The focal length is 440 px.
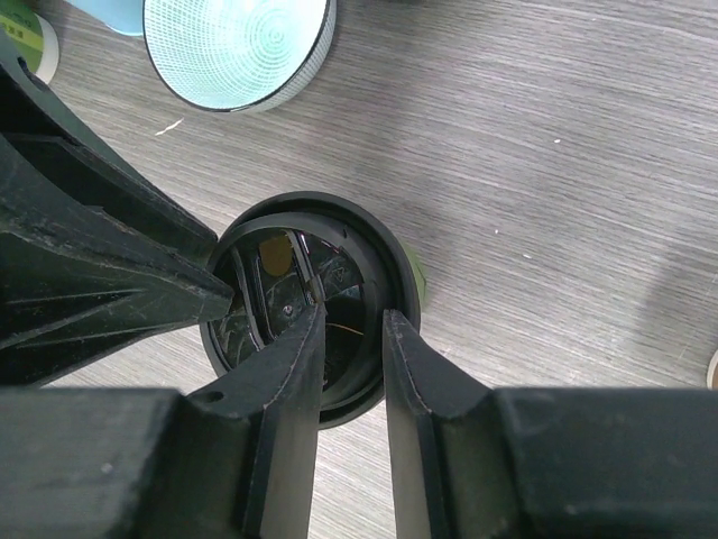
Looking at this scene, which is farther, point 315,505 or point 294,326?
point 315,505

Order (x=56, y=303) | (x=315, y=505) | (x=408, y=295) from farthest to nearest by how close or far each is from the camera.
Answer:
(x=315, y=505)
(x=408, y=295)
(x=56, y=303)

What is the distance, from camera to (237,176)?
0.974 ft

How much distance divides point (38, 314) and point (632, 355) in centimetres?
25.9

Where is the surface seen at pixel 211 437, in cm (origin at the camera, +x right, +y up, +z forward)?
(-1.6, -1.8, 4.6)

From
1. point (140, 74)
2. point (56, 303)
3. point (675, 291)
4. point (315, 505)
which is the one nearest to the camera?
point (56, 303)

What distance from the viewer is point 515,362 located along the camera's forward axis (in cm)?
24.9

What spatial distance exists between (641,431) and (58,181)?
0.139m

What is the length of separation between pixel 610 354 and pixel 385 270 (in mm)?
158

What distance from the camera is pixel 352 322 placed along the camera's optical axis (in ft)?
0.480

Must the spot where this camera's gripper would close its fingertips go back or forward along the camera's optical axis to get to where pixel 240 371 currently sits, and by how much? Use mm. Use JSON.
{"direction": "back", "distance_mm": 59}

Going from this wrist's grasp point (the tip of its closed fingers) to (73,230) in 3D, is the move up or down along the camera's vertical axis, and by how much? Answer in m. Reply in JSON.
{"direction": "up", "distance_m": 0.026}

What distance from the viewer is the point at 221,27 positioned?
0.271m

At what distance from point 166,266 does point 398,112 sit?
18.3 centimetres

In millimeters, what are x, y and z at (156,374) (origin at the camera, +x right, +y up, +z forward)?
(-152, -78, 324)

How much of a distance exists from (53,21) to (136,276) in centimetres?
34.2

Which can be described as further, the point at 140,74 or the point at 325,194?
the point at 140,74

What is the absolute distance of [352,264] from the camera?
0.146 m

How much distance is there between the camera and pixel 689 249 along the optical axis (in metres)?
0.222

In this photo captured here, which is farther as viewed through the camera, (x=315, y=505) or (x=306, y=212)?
(x=315, y=505)

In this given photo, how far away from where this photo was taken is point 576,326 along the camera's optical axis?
0.239m

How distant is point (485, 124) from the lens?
248mm

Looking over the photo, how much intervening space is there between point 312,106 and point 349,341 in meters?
0.186

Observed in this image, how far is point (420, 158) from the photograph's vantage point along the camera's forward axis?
0.853 ft

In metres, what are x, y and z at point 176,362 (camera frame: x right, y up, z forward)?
(-0.134, -0.068, 0.319)

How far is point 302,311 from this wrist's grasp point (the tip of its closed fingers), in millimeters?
19

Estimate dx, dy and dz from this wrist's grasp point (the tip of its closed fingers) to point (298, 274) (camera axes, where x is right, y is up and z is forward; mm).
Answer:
(-19, 16, 5)
